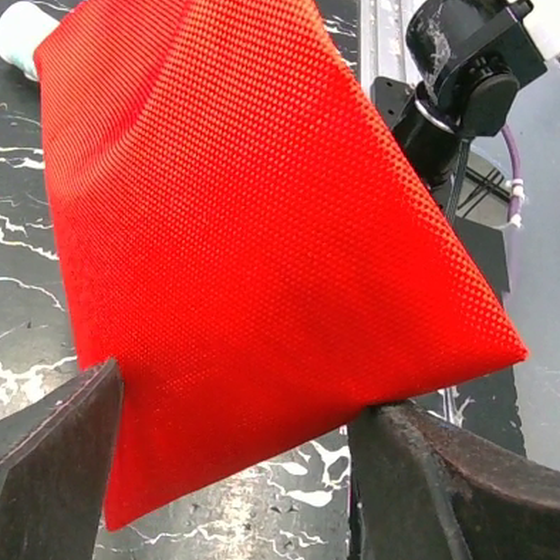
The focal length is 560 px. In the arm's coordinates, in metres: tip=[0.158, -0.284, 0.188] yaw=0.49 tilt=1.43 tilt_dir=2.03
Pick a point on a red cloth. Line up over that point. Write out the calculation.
Red cloth: at (273, 279)
Spot straight below the gripper: (230, 383)
Gap right in the picture ≈ 0.000 m
Gap up in the picture ≈ 0.007 m
Picture right, in the arm's axes = (cos(yaw), sin(yaw)) = (cos(0.49), sin(0.49)) = (0.882, 0.471)
Picture up, in the arm's axes = (-sin(yaw), cos(yaw)) = (-0.471, 0.882)
Move = gap right · picture right + gap up · picture up = 0.000 · (0.882, 0.471) + 0.007 · (-0.471, 0.882) = (-0.003, 0.006) m
Goal = tip + move = (0.158, -0.284) + (-0.003, 0.006) = (0.155, -0.278) m
Distance to move = √((-0.003)² + 0.006²) = 0.007 m
Lined up to begin with (within 0.02 m)? 0.007 < 0.02, so yes
